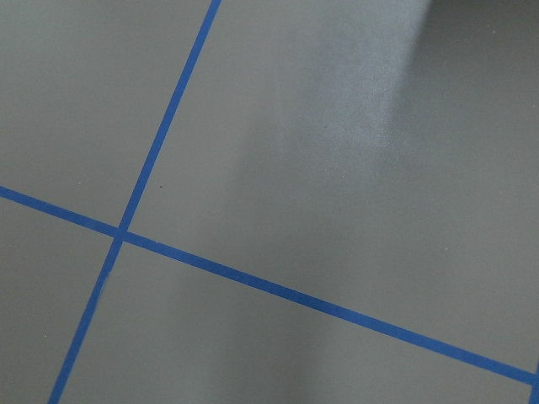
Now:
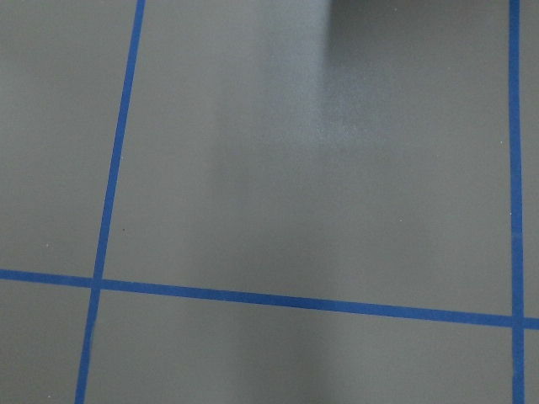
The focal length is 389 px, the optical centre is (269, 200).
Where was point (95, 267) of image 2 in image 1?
[123, 217]
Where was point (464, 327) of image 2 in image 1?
[486, 373]
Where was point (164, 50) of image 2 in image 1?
[244, 16]
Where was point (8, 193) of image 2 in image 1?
[51, 120]
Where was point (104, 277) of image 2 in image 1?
[129, 229]
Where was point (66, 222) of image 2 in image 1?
[104, 165]
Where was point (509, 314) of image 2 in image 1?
[532, 371]
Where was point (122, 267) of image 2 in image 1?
[150, 224]
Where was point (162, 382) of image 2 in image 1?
[164, 350]
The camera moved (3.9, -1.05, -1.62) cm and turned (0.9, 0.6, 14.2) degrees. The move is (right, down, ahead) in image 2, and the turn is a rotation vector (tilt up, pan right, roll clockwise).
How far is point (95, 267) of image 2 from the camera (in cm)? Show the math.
Match in image 1: (123, 217)
Lens distortion: small
With the camera's turn undone = (123, 217) rotated by (-0.9, -0.6, -14.2) degrees = (128, 259)
Shift in x = 128 - 95 = 33 px
Pixels from centre = 128 - 269 = -141 px
Depth = (focal length * move right - pixels from centre * move ahead) / shift = (389 * 3.9 - (-141) * (-1.62)) / 33 = (1517.1 - 228.42) / 33 = 1288.68 / 33 = 39.1 cm
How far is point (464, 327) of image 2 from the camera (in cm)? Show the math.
Match in image 1: (486, 373)
Lens distortion: small
With the camera's turn undone = (486, 373) rotated by (-0.9, -0.6, -14.2) degrees = (518, 321)
Shift in x = 518 - 464 = 54 px
Pixels from centre = 518 - 269 = 249 px
Depth = (focal length * move right - pixels from centre * move ahead) / shift = (389 * 3.9 - 249 * (-1.62)) / 54 = (1517.1 - (-403.38)) / 54 = 1920.48 / 54 = 35.6 cm
